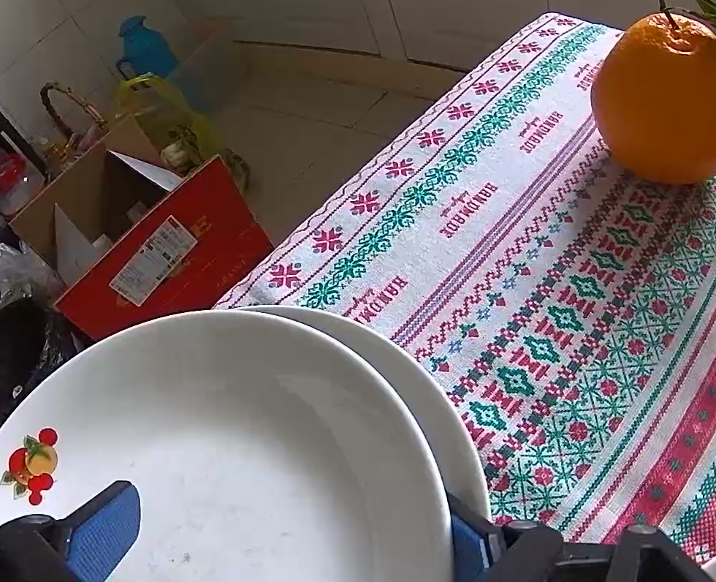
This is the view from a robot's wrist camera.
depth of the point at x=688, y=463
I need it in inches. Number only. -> 6.3
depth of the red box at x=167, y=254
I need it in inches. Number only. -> 28.7
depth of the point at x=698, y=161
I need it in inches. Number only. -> 8.1
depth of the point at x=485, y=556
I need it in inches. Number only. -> 3.8
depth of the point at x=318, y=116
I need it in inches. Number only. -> 53.1
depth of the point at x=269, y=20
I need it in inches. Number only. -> 54.1
